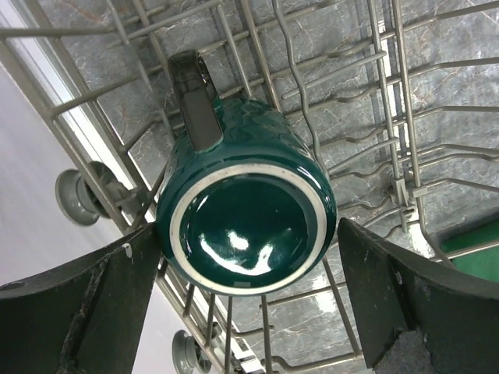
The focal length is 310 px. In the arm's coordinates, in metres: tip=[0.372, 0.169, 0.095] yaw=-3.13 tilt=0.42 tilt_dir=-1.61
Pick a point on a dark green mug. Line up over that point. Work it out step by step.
Dark green mug: pixel (246, 210)
Where the gripper would land: (250, 226)
Gap right in the image ≈ -0.001 m
Gap up in the image ≈ 0.016 m
Image right, in the arm's axes = (cos(yaw), sin(yaw)) = (cos(-3.13), sin(-3.13)) = (-1.000, -0.012)
Image up, in the arm's axes = (-sin(yaw), cos(yaw)) = (0.012, -1.000)
Move = gap right × image right + gap up × image up = -0.001 × (-1.000, -0.012) + 0.016 × (0.012, -1.000) = (0.001, -0.016) m
New position = tip + move = (0.372, 0.169) + (0.001, -0.016) = (0.373, 0.153) m
Length of the move = √(0.001² + (-0.016)²) = 0.016 m
Lined up to begin with (within 0.02 m)? 0.016 < 0.02, so yes
